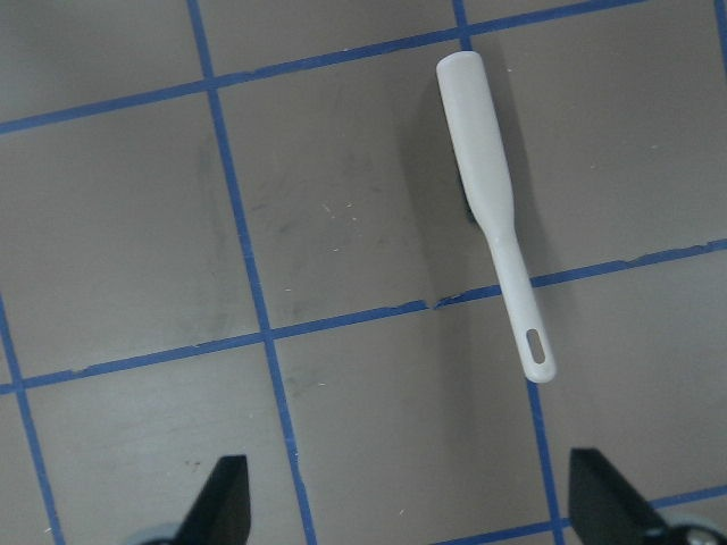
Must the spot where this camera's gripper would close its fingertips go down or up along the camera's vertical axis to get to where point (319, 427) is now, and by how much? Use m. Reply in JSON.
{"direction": "down", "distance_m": 0.090}

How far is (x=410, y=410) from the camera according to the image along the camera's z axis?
0.508 metres

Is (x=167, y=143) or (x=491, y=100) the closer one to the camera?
(x=491, y=100)

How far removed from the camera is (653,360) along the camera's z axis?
0.505 m

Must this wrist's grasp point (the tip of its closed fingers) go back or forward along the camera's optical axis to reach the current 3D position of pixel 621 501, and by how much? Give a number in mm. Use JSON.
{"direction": "back", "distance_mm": 44}

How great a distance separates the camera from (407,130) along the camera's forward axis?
48.4cm

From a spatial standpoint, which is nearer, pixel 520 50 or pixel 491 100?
pixel 491 100

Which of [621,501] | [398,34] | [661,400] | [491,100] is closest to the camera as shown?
[621,501]

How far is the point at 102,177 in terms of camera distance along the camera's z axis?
48.6cm

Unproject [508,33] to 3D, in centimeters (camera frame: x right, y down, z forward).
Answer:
(13.0, -21.8, 47.7)

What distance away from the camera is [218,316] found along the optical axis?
19.63 inches

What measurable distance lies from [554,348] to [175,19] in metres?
0.464

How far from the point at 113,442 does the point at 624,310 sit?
0.506 meters

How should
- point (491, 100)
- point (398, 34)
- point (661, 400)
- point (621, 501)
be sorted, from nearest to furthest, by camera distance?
1. point (621, 501)
2. point (491, 100)
3. point (398, 34)
4. point (661, 400)

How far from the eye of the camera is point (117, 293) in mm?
496

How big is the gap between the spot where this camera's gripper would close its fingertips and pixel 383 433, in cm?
36.2

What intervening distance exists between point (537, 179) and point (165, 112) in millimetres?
348

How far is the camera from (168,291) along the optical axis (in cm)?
49.6

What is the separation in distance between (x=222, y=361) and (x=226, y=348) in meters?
0.014

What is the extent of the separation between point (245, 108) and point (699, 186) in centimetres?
42.6

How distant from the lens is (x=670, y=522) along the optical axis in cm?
51.9

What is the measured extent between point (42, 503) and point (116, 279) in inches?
9.26

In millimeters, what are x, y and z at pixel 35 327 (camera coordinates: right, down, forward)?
(-312, 51, 498)

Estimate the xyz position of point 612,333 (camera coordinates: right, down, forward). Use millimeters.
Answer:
(236, 56, 502)

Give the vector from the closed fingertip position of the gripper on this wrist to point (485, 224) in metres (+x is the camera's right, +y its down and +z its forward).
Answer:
(0.088, -0.100, 0.279)

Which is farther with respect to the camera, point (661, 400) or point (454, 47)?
point (661, 400)

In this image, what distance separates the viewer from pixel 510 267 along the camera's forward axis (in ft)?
1.415
